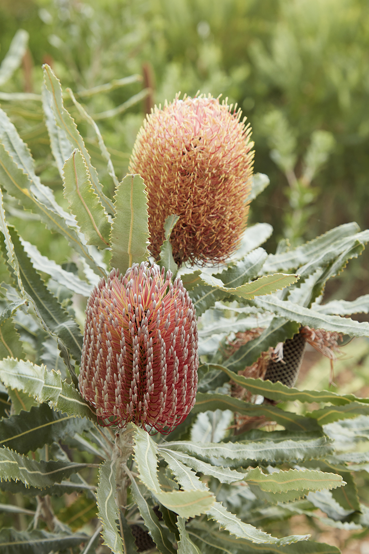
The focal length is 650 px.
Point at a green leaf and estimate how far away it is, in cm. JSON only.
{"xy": [256, 448], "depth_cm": 45.5}
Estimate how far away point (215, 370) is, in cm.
51.2
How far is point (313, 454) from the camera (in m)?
0.459
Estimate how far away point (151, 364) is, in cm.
39.0
